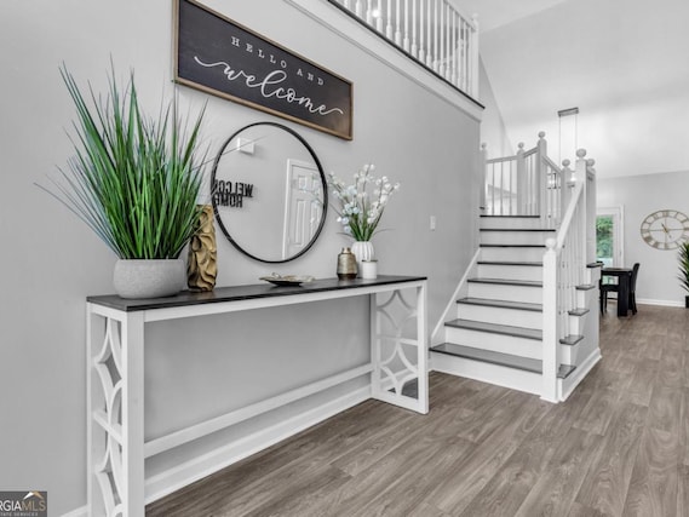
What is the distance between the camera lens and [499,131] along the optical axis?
23.8 feet

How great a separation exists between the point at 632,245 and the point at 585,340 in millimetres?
5806

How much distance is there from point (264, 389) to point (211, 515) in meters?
0.60

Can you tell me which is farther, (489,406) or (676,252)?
(676,252)

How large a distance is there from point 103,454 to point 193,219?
3.06 feet

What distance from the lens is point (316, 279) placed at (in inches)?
88.6

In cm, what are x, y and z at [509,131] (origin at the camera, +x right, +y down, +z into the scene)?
(323, -249, 735)

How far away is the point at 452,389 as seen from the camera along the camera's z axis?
109 inches

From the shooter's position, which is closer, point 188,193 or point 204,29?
point 188,193

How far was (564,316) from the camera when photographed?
290 cm

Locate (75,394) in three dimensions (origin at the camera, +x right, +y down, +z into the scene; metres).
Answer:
(-0.98, 0.49, 1.42)

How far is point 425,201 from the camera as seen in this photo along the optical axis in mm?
3154

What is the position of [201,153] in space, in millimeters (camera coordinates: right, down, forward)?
(-642, -476, 1742)

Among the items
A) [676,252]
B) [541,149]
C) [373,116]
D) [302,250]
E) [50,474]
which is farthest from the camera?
[676,252]

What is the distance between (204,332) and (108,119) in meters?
0.95

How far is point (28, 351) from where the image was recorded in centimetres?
132

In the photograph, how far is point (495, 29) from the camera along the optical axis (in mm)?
5473

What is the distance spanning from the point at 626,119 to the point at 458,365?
5884 millimetres

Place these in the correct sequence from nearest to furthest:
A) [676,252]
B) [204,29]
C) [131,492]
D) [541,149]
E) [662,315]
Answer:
[131,492] → [204,29] → [541,149] → [662,315] → [676,252]

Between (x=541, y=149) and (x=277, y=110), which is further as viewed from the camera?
(x=541, y=149)

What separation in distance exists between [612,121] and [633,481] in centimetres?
664

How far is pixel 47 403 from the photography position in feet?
4.45

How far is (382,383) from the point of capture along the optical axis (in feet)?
8.66
